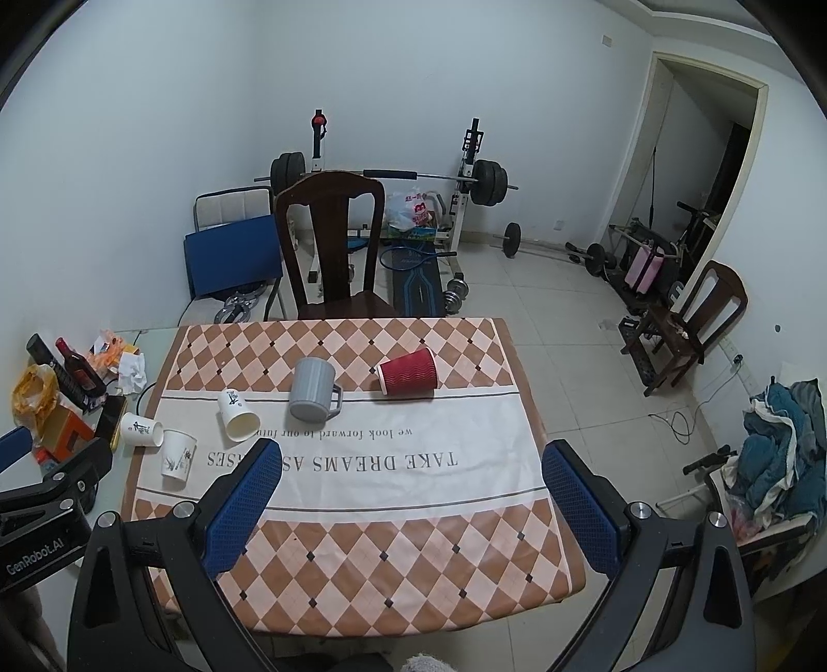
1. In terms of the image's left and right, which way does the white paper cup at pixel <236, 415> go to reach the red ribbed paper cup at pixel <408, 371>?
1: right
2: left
1
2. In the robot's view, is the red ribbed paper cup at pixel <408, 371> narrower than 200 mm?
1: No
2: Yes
2
